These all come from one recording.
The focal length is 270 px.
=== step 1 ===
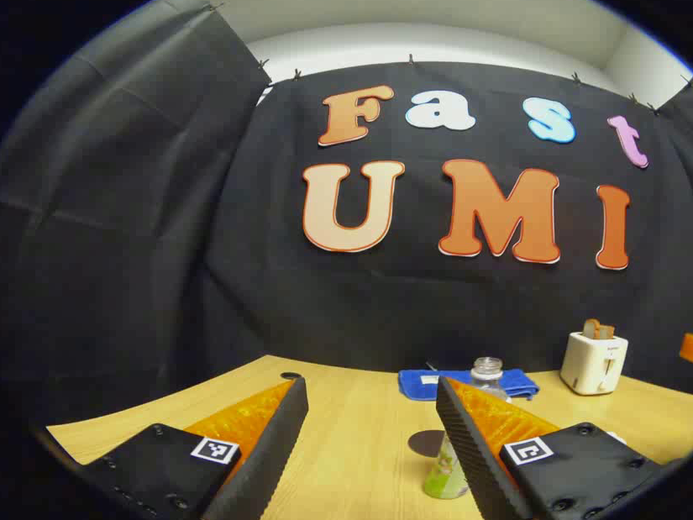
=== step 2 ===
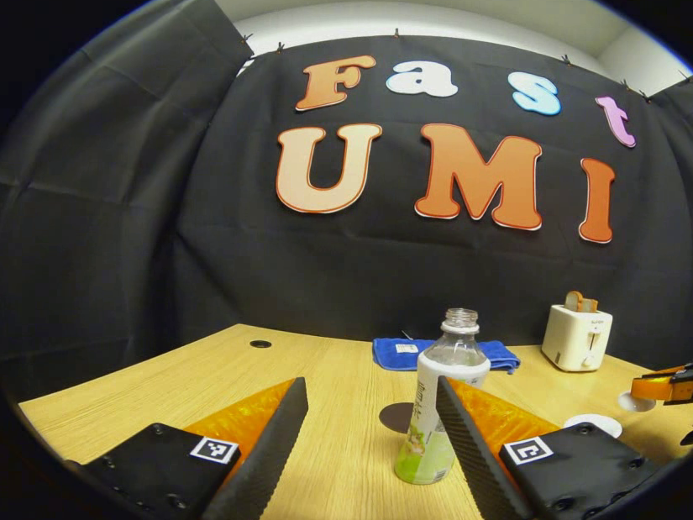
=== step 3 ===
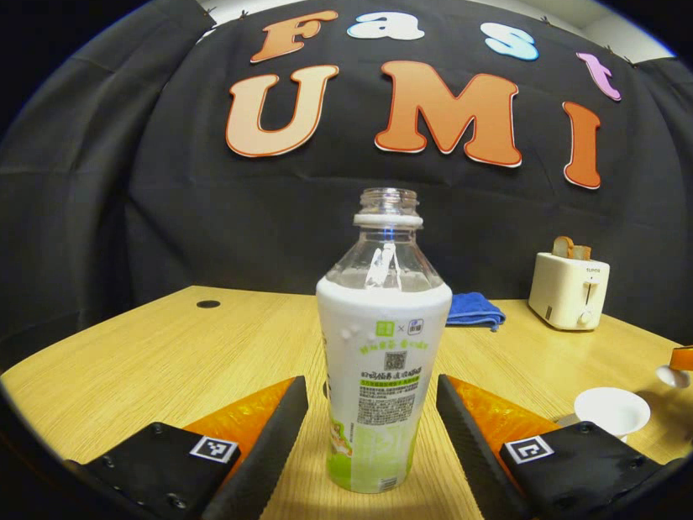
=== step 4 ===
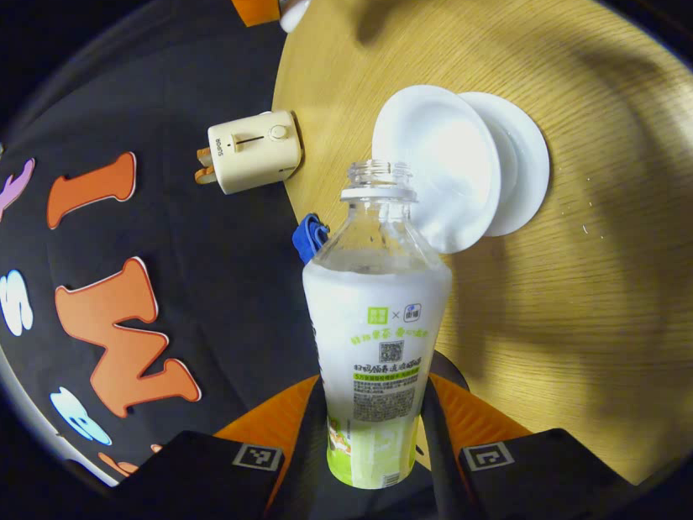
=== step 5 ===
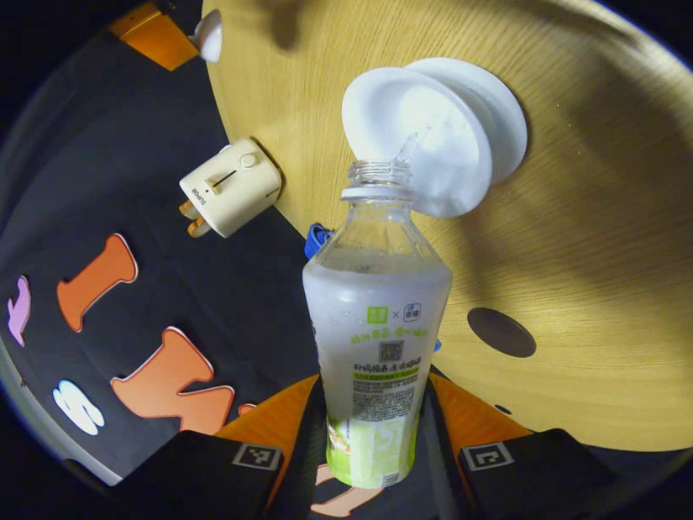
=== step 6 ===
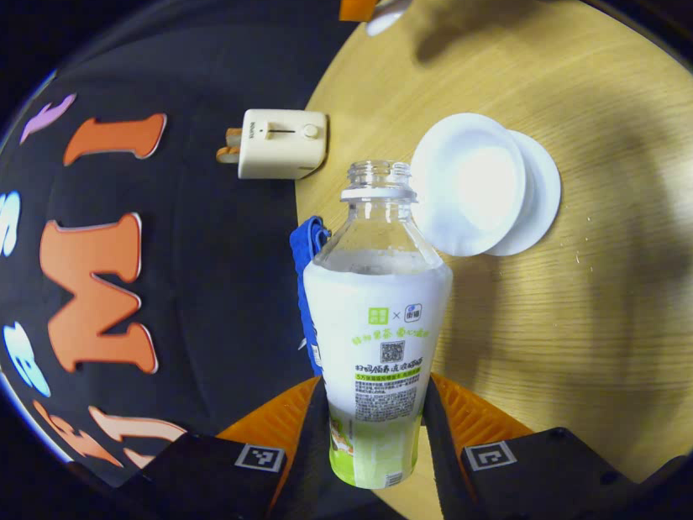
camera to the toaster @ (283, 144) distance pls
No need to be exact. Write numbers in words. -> forty centimetres
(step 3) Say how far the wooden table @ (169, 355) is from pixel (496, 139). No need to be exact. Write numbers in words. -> seventy-nine centimetres
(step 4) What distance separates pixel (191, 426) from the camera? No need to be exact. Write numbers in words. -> forty-one centimetres
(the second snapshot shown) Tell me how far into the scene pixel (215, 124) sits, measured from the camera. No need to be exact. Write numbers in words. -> seventy-six centimetres
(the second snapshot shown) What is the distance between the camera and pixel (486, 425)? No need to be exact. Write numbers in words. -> eight centimetres
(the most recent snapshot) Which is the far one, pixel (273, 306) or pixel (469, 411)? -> pixel (273, 306)
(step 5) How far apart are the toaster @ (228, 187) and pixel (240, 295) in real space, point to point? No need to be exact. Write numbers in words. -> twenty-seven centimetres
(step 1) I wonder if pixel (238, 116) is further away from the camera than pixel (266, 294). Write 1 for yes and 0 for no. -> 1
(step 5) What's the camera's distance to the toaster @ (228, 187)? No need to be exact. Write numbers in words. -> forty centimetres
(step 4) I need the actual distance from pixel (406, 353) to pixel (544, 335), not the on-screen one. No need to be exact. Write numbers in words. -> thirteen centimetres
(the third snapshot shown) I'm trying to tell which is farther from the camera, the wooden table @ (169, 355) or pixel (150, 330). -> pixel (150, 330)
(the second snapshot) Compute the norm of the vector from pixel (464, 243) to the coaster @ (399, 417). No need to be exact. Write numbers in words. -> forty-nine centimetres
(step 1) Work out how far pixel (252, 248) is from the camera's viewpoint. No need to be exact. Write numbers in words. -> seventy-eight centimetres
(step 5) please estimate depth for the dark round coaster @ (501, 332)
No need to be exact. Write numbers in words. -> twenty-eight centimetres
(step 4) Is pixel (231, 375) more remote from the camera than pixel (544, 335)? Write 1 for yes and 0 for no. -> 1
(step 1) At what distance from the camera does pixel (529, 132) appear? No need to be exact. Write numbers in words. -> sixty-five centimetres
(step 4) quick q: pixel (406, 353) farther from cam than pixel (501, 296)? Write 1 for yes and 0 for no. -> 0
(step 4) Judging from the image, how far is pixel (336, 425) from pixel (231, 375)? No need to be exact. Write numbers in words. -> forty-eight centimetres
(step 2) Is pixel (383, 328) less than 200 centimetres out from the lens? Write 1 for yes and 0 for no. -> 1
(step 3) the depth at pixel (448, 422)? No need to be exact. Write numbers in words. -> ten centimetres
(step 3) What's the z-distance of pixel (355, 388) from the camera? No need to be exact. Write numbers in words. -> nine centimetres
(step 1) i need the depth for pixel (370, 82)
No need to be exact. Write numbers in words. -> eighty-six centimetres
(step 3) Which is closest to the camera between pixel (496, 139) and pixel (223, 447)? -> pixel (223, 447)
